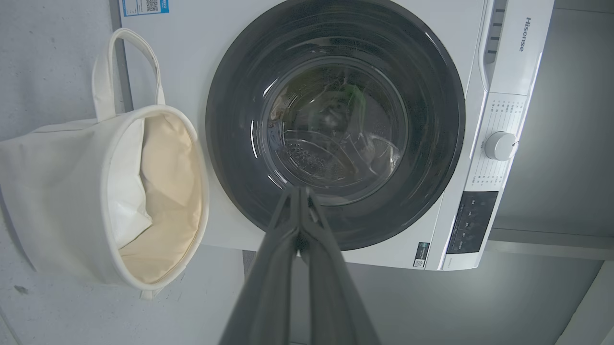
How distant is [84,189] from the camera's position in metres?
0.257

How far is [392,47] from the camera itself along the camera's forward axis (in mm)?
401

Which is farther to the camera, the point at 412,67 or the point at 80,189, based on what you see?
the point at 412,67

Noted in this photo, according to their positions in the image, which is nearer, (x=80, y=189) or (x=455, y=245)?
(x=80, y=189)

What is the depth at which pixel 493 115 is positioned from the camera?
441mm

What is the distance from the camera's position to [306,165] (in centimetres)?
51.2

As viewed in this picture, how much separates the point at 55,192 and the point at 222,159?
0.807 feet

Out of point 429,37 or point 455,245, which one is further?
point 455,245

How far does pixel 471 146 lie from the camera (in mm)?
472

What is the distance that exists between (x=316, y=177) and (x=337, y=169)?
0.048 m

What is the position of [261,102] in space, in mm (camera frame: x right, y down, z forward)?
(-88, -129, 469)

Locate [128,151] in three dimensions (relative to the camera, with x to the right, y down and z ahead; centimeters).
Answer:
(-30.3, -2.8, 39.6)

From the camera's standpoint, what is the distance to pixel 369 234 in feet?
1.569

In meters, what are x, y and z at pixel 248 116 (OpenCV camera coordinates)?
(-0.114, -0.102, 0.473)

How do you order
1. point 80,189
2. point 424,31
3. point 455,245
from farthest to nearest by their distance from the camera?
1. point 455,245
2. point 424,31
3. point 80,189

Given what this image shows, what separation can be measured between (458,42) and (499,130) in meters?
0.192

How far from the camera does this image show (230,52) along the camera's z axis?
16.15 inches

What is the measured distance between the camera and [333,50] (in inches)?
16.76

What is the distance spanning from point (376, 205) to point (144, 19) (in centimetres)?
59.3

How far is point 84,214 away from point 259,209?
0.930 ft

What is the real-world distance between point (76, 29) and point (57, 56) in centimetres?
7.5

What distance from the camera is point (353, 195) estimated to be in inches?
19.51

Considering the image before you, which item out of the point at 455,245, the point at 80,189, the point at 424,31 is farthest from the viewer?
the point at 455,245
